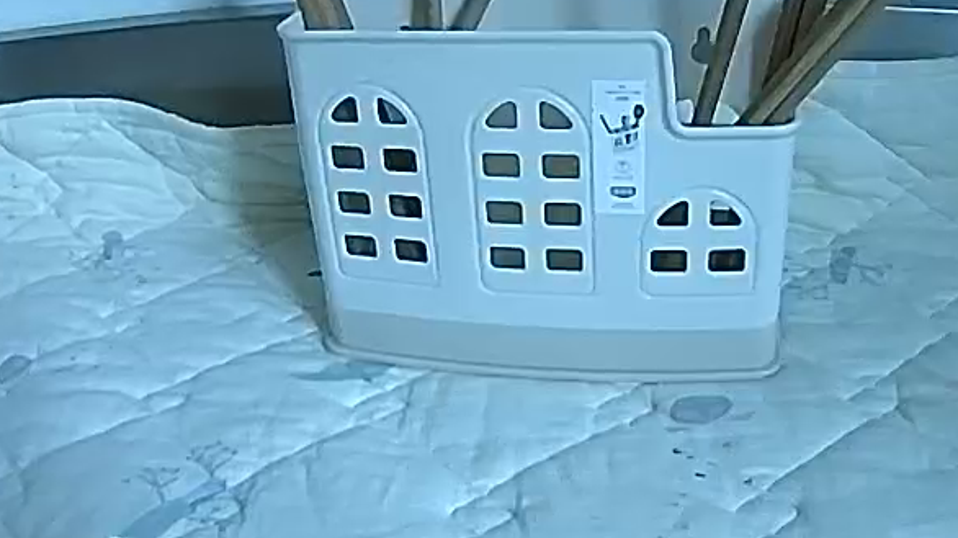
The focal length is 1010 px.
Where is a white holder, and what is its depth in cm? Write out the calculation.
Position in the image: (520, 198)
Edges: (306, 183), (788, 183)
Span in pixels = 788 - 306 = 482 px
Actual span ≈ 18.5 cm
Distance = focal length × actual span / span in pixels = 1010 × 18.5 / 482 = 38.8 cm
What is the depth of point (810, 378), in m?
0.392
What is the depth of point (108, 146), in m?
0.532
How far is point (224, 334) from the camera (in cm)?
44.0
